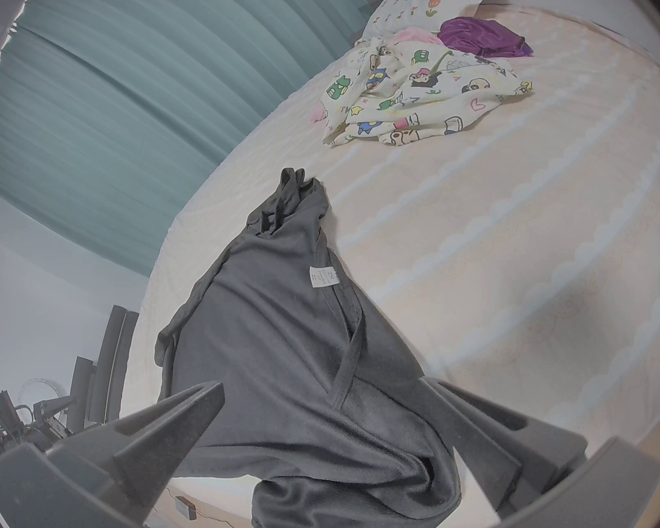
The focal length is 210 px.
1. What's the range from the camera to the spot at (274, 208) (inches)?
roughly 13.3 in
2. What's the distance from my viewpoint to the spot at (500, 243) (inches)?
roughly 5.8 in
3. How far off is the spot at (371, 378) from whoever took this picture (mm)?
roughly 149 mm
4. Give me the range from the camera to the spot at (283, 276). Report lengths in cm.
roughly 27.2 cm
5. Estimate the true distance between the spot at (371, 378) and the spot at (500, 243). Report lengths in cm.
roughly 14.9 cm
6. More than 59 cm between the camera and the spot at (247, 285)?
no
